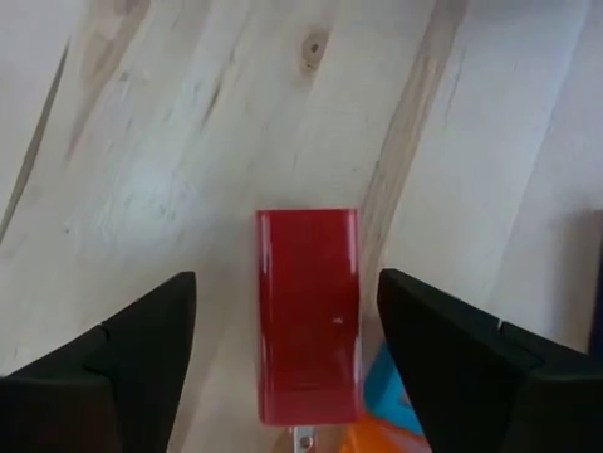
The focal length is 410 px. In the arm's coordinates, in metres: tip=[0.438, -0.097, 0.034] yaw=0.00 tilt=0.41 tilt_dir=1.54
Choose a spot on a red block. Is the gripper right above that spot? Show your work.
Red block: at (309, 316)
Where the gripper would land: (297, 294)
Gap right in the image ~ 0.002 m
Gap up in the image ~ -0.005 m
Image right, in the arm's axes = (cos(yaw), sin(yaw)) = (cos(0.00), sin(0.00)) = (1.000, 0.000)
Image up, in the arm's axes = (-sin(yaw), cos(yaw)) = (0.000, 1.000)
Move = gap right * image right + gap up * image up = 0.002 * (1.000, 0.000) + (-0.005) * (0.000, 1.000) = (0.002, -0.005) m
Goal = tip + move = (0.438, -0.097) + (0.002, -0.005) = (0.440, -0.102) m
Length of the move = sqrt(0.002**2 + (-0.005)**2) = 0.005 m
Lined up (within 0.02 m)? 0.005 < 0.02, so yes
